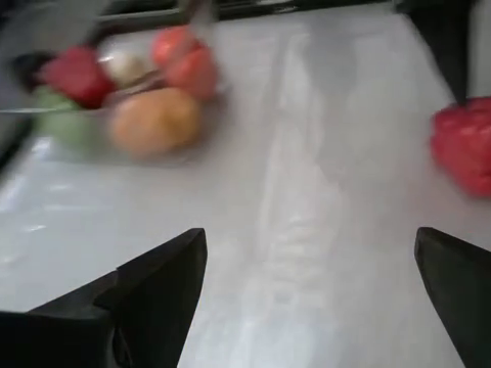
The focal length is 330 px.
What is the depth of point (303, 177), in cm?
30.9
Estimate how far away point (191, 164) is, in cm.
34.5
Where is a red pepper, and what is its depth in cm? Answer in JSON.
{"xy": [487, 131], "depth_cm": 22.7}
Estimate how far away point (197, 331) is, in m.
0.246
